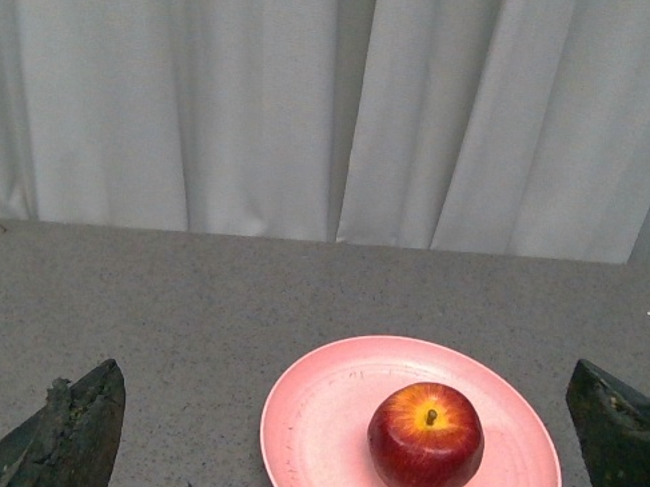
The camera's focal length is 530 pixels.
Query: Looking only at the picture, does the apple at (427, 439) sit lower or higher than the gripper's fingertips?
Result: lower
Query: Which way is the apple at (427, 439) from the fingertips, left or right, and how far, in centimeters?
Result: 8.1 to the right
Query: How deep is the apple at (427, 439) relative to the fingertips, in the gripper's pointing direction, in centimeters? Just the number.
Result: 17.4
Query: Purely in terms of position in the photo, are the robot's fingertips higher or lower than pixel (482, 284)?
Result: lower
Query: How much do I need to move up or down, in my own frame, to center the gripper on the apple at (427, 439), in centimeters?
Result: 20.2 down
